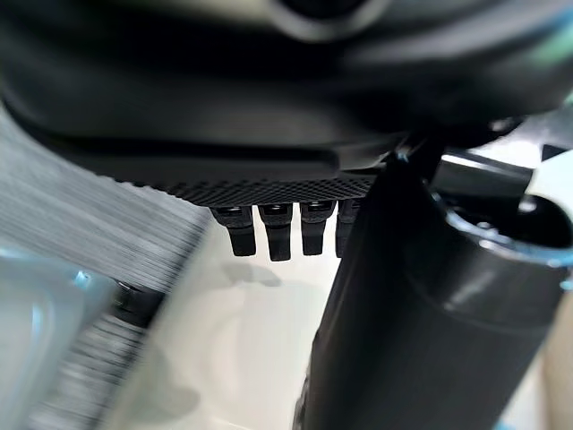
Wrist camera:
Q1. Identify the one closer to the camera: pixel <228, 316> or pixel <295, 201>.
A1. Pixel <295, 201>.

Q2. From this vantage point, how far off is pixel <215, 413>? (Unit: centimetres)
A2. Roughly 23 centimeters.

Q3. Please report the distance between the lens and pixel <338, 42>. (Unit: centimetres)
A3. Roughly 4 centimeters.

